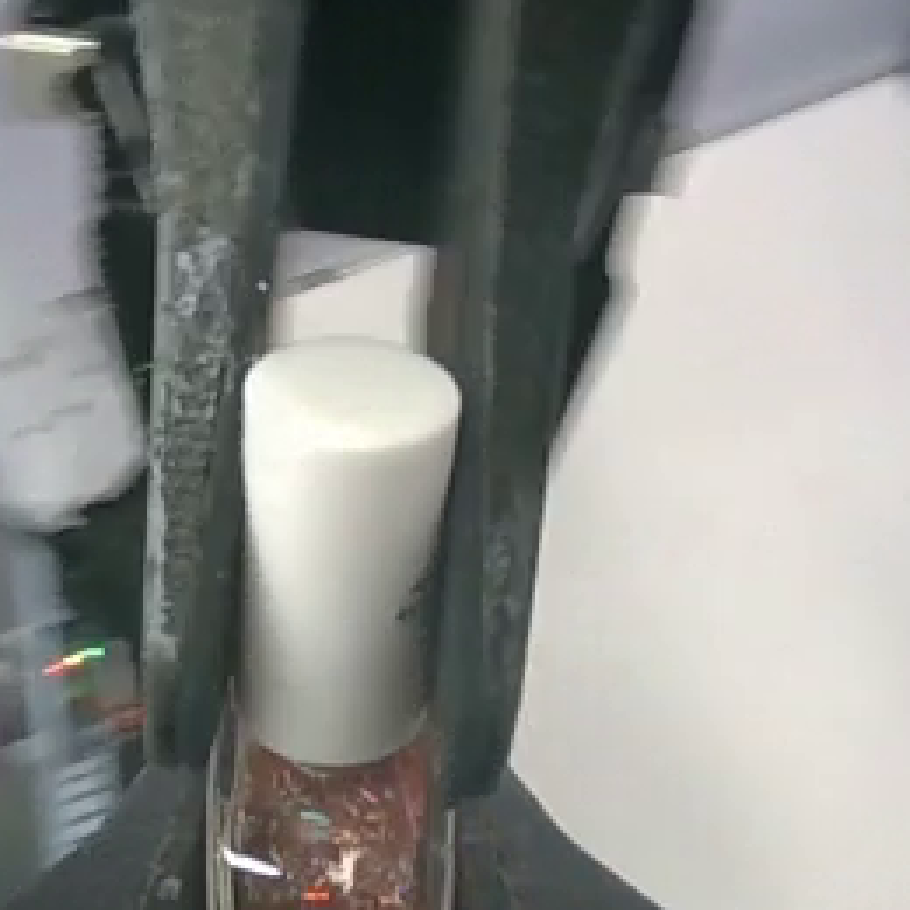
the white cap located at (348, 418) major axis length: 3.3 cm
the white cap located at (348, 418) width across: 1.4 cm
3D distance between the white cap located at (348, 418) and the small bottle located at (330, 824): 3.5 cm
distance camera to the small bottle: 11.1 cm
